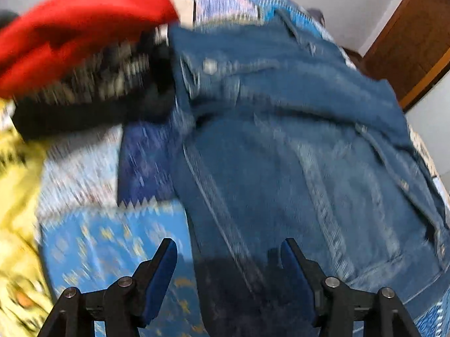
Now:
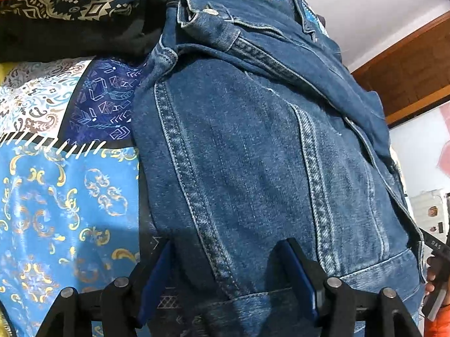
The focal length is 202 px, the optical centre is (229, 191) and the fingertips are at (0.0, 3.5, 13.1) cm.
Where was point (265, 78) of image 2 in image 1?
[273, 115]
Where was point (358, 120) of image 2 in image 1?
[369, 122]
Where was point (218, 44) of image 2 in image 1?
[224, 102]
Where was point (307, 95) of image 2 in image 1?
[314, 117]
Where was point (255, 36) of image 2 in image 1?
[254, 78]
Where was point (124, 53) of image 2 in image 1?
[149, 115]
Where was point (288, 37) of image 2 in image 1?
[285, 65]
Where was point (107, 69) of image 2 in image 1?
[139, 135]
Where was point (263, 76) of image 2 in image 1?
[270, 113]
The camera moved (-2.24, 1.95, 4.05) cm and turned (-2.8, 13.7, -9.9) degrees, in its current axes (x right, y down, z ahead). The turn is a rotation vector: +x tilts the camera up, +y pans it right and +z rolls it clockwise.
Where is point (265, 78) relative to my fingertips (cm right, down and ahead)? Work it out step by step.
In image 1: (273, 115)
Lens distortion: too large to triangulate
Estimated depth: about 16.4 cm
Right of the camera: about 3.4 cm
Down from the camera: about -10.4 cm
Offset = (right, down, depth) - fingertips = (3.4, -10.4, 16.4) - (0.0, 3.5, 13.1) = (3.4, -13.9, 3.3) cm
Would closing now pinch that exact spot? no
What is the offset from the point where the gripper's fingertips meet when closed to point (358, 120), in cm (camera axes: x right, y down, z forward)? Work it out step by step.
In image 1: (369, 122)
Lens distortion: too large to triangulate
Estimated depth: about 22.7 cm
Right of the camera: about 18.0 cm
Down from the camera: about -9.9 cm
Offset = (right, down, depth) - fingertips = (18.0, -9.9, 22.7) - (0.0, 3.5, 13.1) = (18.0, -13.4, 9.6) cm
Would closing now pinch that exact spot? no
